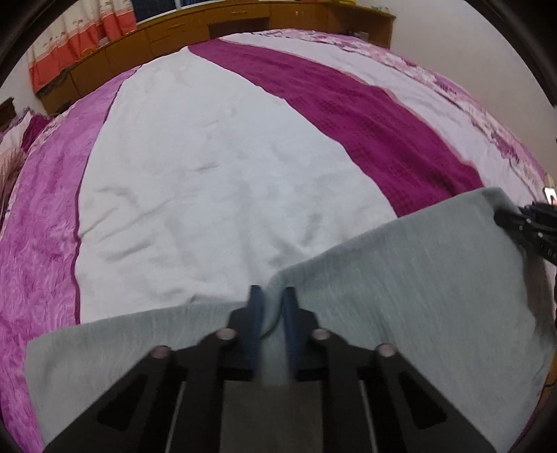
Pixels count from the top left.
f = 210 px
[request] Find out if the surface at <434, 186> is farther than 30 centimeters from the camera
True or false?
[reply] false
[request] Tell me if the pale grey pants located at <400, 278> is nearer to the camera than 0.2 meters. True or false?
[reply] true
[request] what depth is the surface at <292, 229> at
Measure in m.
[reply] 0.140 meters
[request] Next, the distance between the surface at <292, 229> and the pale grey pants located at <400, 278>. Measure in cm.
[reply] 7.8 centimeters
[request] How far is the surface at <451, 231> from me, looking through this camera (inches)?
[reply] 4.8 inches
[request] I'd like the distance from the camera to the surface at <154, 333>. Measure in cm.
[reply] 11.2 centimeters
